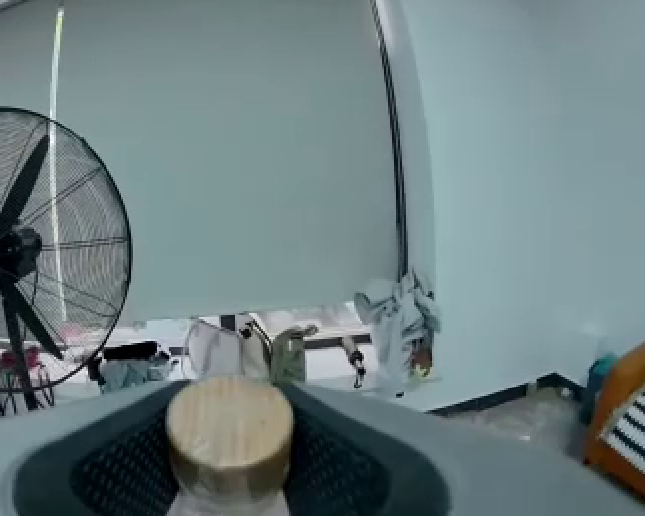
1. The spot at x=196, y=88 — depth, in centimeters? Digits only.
118.2
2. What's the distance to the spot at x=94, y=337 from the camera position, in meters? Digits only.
0.620
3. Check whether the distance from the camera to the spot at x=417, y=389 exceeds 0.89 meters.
Yes.
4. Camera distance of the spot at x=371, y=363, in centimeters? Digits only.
137.1
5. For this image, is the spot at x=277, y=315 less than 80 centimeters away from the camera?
No.
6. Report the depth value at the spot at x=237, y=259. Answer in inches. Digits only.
53.0
